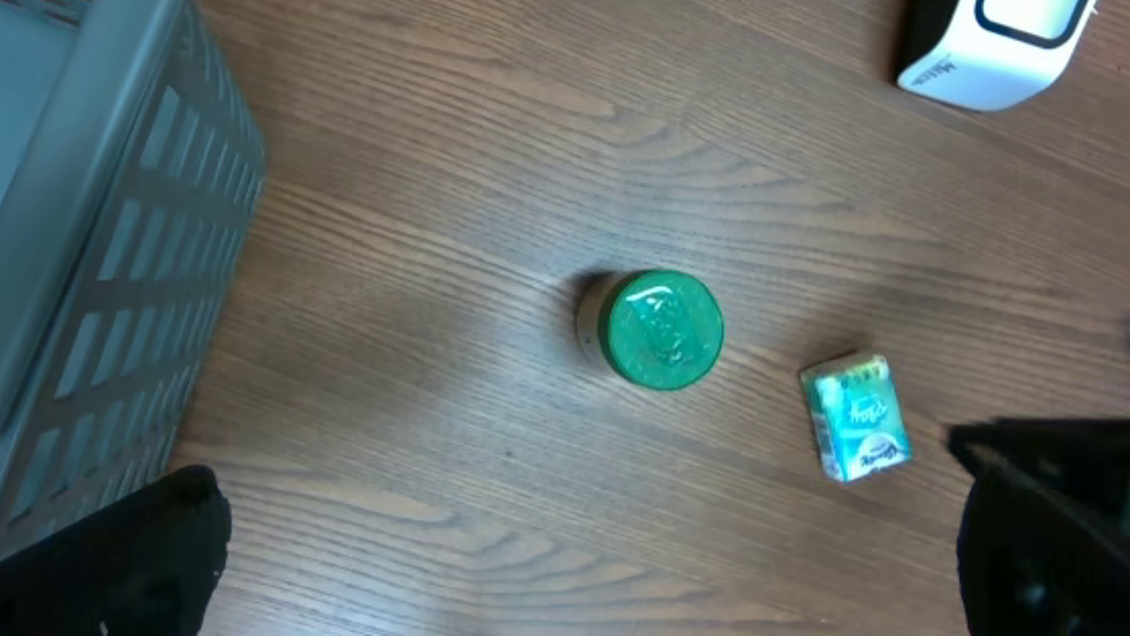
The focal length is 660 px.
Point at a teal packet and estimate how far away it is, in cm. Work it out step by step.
Location: (860, 431)
Edges: (840, 358), (870, 471)
Size in the image = √((870 - 840)² + (471 - 358)²) = 117 px
Real size ≈ 7.7 cm
Depth = focal length · real size / size in the image = 660 · 7.7 / 117 = 43.4 cm
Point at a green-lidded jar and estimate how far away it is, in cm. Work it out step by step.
Location: (649, 311)
Edges: (651, 271), (651, 389)
Size in the image = 389 - 271 = 118 px
Real size ≈ 6.3 cm
Depth = focal length · real size / size in the image = 660 · 6.3 / 118 = 35.2 cm
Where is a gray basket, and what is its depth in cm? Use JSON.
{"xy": [80, 141], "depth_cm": 14.8}
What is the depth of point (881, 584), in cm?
46.0
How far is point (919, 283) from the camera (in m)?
0.472
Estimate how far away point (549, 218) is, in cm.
43.2
